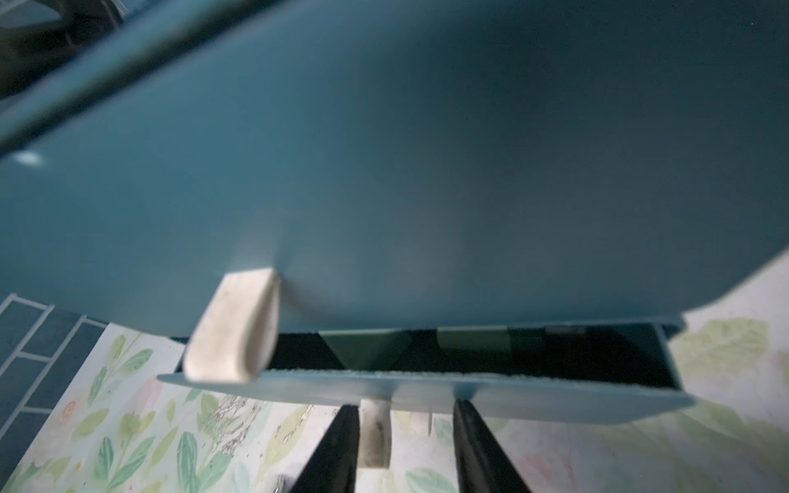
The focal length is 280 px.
viewer distance to the lowest white tab handle at pixel x=228, y=355	4.9 cm
gripper opening for the lowest white tab handle at pixel x=228, y=355	1.5 cm
